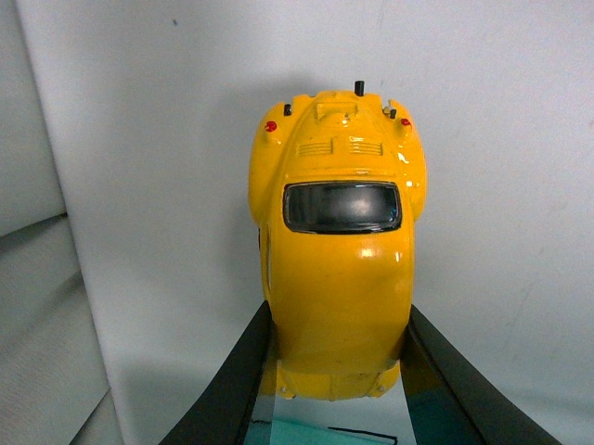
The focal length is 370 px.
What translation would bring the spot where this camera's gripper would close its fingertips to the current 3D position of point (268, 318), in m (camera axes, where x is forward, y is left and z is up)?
(-0.015, 0.015, 0.000)

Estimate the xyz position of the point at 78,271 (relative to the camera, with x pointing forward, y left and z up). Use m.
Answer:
(0.179, 0.106, -0.021)

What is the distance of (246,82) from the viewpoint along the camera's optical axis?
14.3 centimetres

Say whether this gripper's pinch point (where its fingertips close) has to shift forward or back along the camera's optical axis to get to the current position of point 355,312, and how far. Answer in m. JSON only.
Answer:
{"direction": "back", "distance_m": 0.020}

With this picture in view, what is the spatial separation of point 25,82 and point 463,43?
0.160 metres

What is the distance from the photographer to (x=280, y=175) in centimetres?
8.5

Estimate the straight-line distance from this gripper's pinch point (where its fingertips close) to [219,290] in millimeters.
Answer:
96

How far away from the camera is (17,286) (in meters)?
0.146

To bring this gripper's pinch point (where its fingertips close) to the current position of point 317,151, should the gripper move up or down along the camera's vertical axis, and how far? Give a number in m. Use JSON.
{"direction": "up", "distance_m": 0.039}

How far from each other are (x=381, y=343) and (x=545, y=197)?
0.313ft

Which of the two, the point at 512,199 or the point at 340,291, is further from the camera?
the point at 512,199

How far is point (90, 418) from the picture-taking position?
0.646ft

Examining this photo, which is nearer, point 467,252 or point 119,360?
point 467,252

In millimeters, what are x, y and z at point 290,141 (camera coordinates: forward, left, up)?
(88, 1, 21)

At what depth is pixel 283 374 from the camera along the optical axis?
0.314 ft

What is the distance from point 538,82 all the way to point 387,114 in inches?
2.65

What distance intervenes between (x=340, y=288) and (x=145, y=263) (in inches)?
5.55

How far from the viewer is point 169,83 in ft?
0.490

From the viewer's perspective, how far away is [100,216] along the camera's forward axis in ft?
0.600

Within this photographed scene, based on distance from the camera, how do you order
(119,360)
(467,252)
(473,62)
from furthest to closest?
(119,360), (467,252), (473,62)

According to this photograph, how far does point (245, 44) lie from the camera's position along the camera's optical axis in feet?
0.452

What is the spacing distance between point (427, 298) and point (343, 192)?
0.332 feet

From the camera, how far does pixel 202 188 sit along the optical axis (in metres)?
0.164

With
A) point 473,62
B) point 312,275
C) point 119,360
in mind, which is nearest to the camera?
point 312,275

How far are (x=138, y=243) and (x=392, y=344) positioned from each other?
0.144 m

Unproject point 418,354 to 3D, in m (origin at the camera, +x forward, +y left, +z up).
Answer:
(0.079, -0.026, -0.027)
